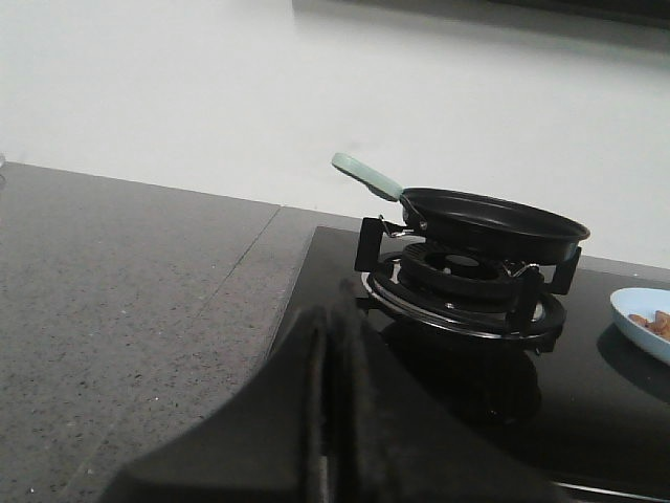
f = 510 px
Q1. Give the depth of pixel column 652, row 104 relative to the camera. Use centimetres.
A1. The camera is 68.4 centimetres from pixel column 652, row 104.

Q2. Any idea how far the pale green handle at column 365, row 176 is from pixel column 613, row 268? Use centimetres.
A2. Straight line: 46.9 centimetres.

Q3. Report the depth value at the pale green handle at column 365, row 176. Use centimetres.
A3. It's about 39.8 centimetres away.

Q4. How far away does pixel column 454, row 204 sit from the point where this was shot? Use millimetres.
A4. Close to 533 millimetres.

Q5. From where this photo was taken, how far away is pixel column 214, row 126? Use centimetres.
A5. Around 72.4 centimetres.

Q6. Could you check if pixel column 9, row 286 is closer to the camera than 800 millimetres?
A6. Yes

